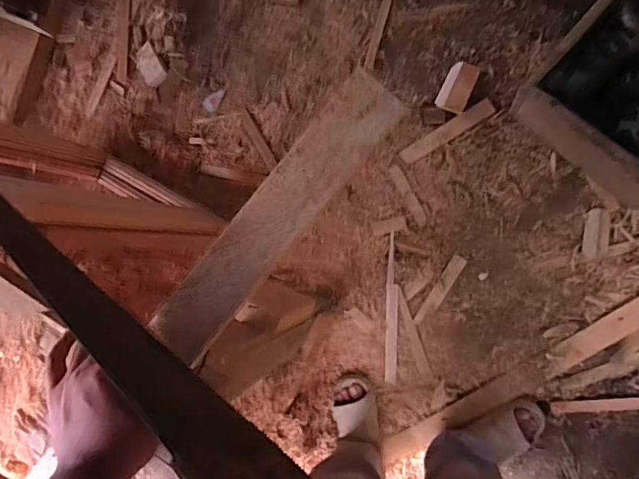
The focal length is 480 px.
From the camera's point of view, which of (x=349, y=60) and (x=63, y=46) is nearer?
(x=349, y=60)

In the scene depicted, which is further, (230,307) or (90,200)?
(90,200)

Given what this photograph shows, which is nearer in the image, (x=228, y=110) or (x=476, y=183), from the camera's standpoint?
(x=476, y=183)

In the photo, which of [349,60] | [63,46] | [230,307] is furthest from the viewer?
[63,46]

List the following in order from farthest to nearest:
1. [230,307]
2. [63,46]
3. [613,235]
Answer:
[63,46] > [613,235] > [230,307]

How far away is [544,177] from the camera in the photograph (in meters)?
1.056

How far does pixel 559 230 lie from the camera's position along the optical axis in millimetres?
1052

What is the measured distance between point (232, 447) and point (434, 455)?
79.3 cm

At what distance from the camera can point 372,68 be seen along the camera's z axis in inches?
45.00

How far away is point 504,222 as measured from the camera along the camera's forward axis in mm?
1081

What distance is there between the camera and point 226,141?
1227mm

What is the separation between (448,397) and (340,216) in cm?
50.4

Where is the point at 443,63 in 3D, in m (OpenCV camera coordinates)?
(0.286, -0.404, 1.110)

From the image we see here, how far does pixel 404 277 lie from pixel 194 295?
0.759m

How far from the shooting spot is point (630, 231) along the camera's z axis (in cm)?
102.5

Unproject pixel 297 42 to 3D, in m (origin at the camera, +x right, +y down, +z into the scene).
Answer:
(-0.052, -0.481, 1.192)

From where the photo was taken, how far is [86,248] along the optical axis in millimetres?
1059

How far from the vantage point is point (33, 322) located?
1.661 ft

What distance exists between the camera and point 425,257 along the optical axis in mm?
1112

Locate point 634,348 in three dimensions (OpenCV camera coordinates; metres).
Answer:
(0.680, 0.236, 1.009)

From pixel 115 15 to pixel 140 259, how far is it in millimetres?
649

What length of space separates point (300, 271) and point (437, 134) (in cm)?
44.9

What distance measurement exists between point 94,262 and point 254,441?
77.9 centimetres
